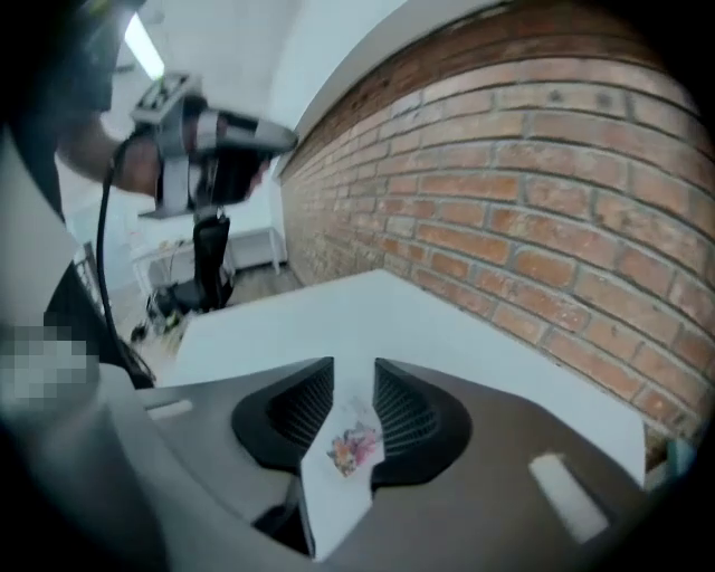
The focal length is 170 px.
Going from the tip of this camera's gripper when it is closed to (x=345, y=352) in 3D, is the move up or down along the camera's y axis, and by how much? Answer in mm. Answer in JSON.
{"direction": "down", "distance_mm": 63}

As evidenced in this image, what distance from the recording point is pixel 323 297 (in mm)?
410

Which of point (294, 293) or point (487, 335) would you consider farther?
point (294, 293)

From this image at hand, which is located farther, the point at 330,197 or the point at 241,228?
the point at 241,228

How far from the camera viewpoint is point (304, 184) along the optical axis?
1141mm

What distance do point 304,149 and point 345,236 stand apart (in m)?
0.85

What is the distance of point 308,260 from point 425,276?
118.4 centimetres

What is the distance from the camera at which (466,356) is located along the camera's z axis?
0.774 ft

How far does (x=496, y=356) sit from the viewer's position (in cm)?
22.5

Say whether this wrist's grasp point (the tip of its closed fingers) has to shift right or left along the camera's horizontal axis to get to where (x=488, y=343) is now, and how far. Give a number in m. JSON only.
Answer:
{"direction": "right", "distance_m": 0.250}

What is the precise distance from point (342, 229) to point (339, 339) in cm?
58.7

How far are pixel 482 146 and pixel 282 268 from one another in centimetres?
280.0

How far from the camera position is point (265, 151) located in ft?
0.44

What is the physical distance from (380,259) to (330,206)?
1.496 ft

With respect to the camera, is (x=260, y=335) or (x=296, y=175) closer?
(x=260, y=335)

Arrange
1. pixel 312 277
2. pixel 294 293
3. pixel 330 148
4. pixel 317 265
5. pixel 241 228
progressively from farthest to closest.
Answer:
pixel 241 228, pixel 312 277, pixel 317 265, pixel 330 148, pixel 294 293

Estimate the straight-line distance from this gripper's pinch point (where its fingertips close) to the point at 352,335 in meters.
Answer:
0.19

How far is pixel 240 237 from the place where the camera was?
2.28 m

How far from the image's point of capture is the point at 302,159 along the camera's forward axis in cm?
107.6

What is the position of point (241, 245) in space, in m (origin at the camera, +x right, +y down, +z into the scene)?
(-1.825, -0.570, 2.332)

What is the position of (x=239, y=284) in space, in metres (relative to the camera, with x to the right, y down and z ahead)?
(-1.691, 0.046, 2.136)

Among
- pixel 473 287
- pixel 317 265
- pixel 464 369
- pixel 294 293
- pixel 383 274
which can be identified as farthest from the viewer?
pixel 317 265

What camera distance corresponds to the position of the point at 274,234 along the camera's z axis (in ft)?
8.03

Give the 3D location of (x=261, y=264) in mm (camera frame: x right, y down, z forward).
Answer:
(-1590, -284, 2586)

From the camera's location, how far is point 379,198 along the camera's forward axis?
500 mm

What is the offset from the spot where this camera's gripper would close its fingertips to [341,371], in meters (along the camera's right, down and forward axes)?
(-0.016, 0.078, 0.120)

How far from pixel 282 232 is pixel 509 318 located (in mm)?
2832
